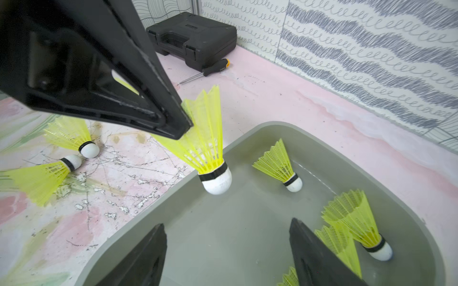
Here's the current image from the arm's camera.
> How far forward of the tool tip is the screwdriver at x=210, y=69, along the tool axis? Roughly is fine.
43 cm or so.
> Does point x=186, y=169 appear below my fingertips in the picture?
No.
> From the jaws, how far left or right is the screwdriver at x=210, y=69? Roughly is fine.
Should be 5 cm left.
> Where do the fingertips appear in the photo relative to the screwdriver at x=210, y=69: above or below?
The fingertips appear below the screwdriver at x=210, y=69 in the photo.
